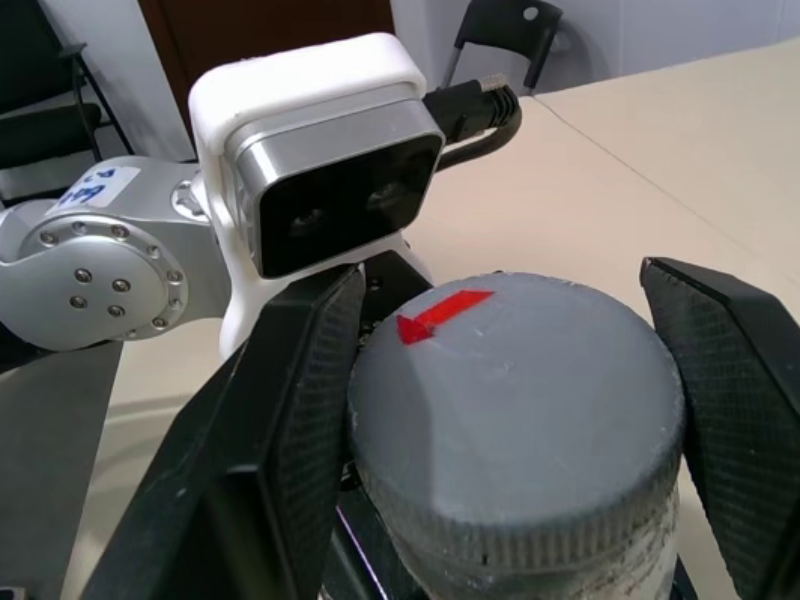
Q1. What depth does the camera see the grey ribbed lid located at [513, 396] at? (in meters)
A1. 0.078 meters

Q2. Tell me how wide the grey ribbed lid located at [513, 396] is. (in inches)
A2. 1.7 inches

